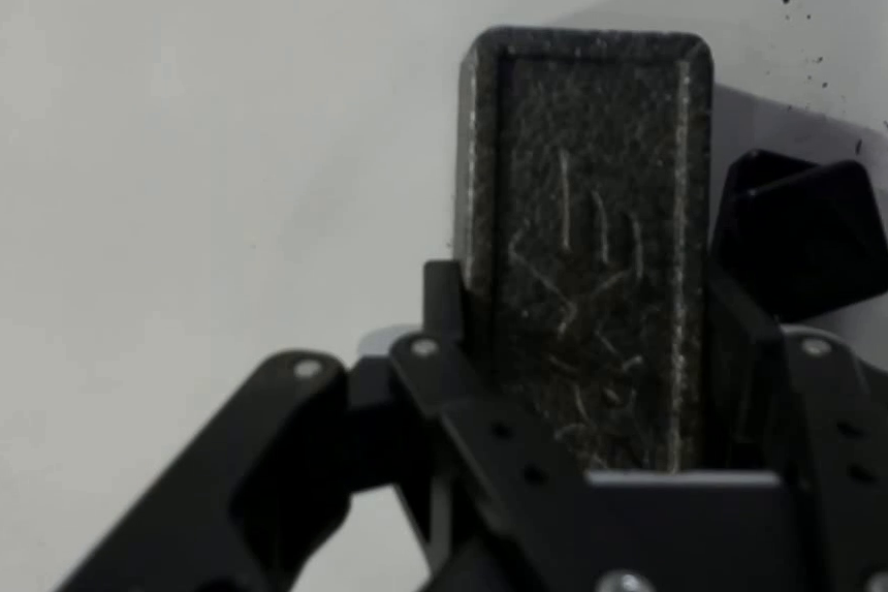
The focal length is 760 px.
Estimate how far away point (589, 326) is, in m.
0.15
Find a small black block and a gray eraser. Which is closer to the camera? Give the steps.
Small black block: at (807, 241), depth ≈ 17.2 cm
Gray eraser: at (591, 149), depth ≈ 15.1 cm
Comparison: 15.1 < 17.2
Closer to the camera: gray eraser
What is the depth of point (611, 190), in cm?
15.1
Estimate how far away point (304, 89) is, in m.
0.18
